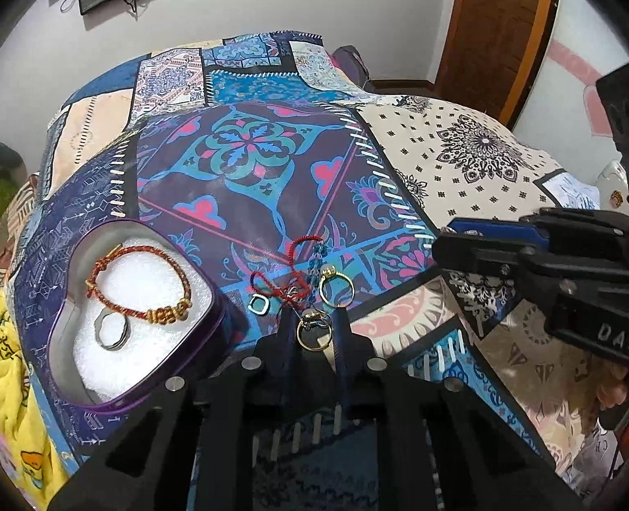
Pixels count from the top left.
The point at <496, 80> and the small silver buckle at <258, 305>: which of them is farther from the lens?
the point at <496, 80>
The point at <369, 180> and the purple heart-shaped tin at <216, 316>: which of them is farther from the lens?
the point at <369, 180>
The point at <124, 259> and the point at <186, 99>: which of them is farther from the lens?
the point at <186, 99>
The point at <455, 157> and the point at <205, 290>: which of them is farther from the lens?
the point at <455, 157>
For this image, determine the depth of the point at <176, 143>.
0.166 m
